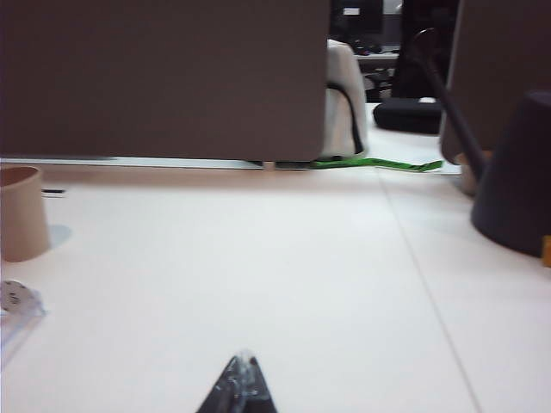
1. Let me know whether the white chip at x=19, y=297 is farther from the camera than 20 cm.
yes
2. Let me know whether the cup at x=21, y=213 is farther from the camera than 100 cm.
no
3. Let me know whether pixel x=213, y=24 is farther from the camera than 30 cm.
yes
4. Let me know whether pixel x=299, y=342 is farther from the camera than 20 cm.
yes
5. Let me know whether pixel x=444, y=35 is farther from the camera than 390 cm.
no
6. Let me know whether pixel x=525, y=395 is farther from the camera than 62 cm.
no
